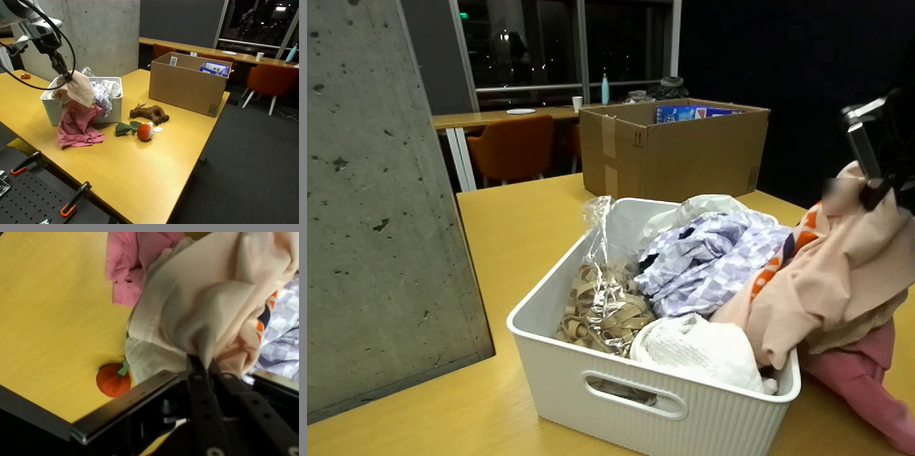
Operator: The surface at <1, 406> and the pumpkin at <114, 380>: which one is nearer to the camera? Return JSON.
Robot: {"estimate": "pumpkin at <114, 380>"}
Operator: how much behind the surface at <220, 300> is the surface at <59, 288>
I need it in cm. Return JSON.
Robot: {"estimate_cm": 29.0}
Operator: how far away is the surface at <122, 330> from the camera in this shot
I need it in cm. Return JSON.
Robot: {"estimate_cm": 49.1}
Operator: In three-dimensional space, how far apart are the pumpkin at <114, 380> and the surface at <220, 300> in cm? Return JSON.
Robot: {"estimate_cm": 41.0}
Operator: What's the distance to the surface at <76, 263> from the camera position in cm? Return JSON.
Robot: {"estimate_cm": 40.3}
